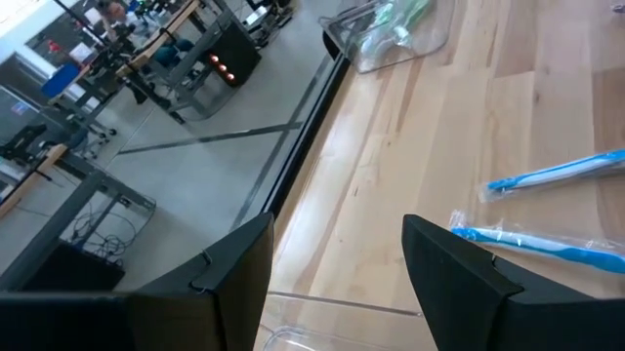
In tool terms, how much left/right and up/down until the tool tip points at the blue toothbrush at (606,261)? Answer in millimetres. -> Right: 176 millimetres, then down: 63 millimetres
Along the gripper's pointing direction, how far is the fingertip plane from the blue toothbrush at (606,261)? Answer in millimetres. -> Roughly 73 millimetres
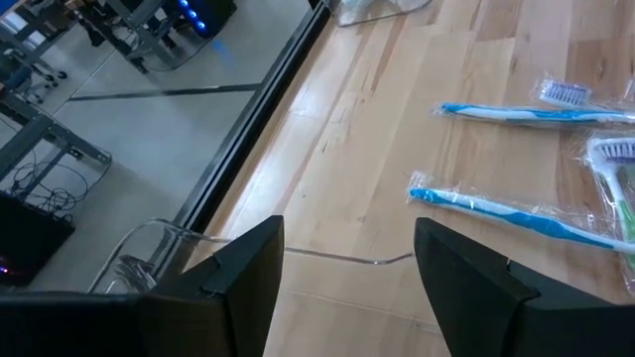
Along the gripper's pointing direction, how far is the fingertip plane from the toothbrush at (470,204)? Answer in millimetres. -> Roughly 121 millimetres
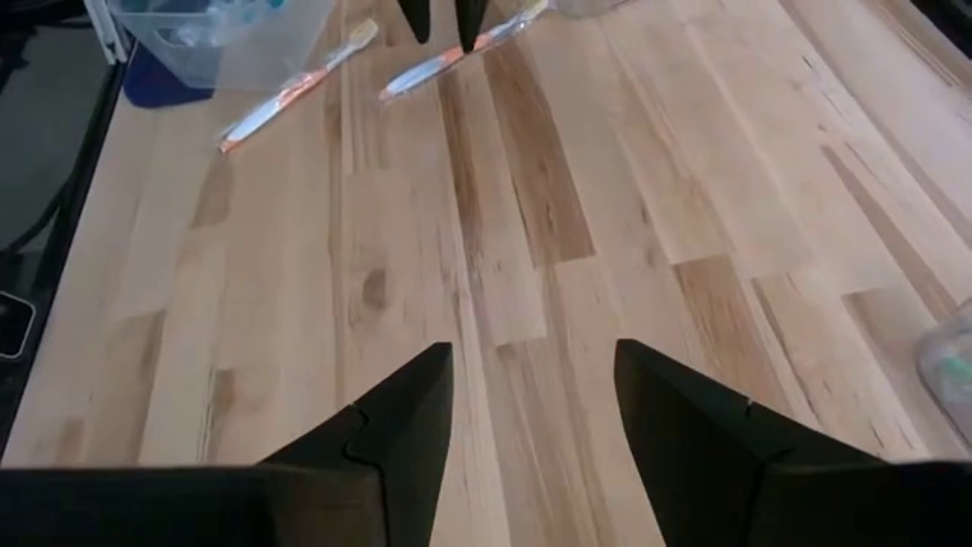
Along the gripper's pointing direction, how far is the fingertip plane from the toothbrush at (306,81)? Answer in millimetres. -> Roughly 386 millimetres
